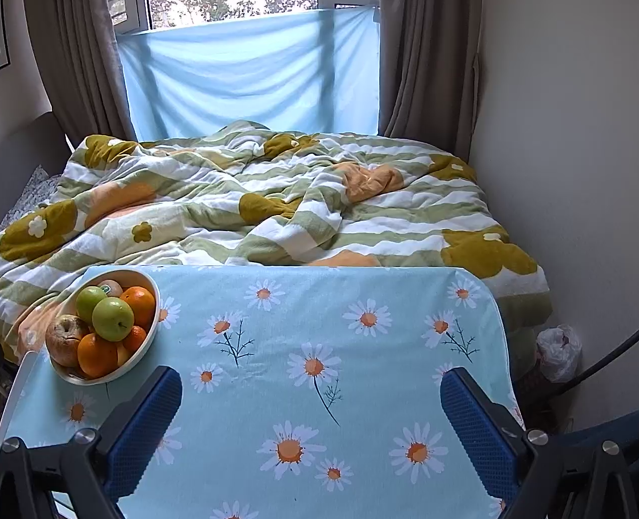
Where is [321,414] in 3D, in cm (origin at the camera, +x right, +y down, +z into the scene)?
(0.3, 16.6, 30.3)

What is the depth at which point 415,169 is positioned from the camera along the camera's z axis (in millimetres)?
1023

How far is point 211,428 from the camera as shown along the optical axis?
11.24 inches

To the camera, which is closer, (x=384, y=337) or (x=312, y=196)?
(x=384, y=337)

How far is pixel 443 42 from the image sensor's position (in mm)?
1025

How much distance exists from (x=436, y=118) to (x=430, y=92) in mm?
137

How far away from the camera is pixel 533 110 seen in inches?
29.71

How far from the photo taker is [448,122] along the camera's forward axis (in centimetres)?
129.2

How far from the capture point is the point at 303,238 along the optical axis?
2.322 feet

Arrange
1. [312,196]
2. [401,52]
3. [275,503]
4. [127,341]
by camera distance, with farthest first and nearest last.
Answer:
[401,52]
[312,196]
[127,341]
[275,503]

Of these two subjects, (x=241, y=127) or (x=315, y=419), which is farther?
(x=241, y=127)

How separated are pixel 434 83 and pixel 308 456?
146.7 cm

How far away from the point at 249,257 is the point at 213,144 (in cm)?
79.4

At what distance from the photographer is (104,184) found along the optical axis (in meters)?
0.846

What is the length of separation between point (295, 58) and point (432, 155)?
803 millimetres

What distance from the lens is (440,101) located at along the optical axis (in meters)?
1.234

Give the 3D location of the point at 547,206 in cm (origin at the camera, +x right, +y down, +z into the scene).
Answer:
(71.0, -18.1, 76.0)

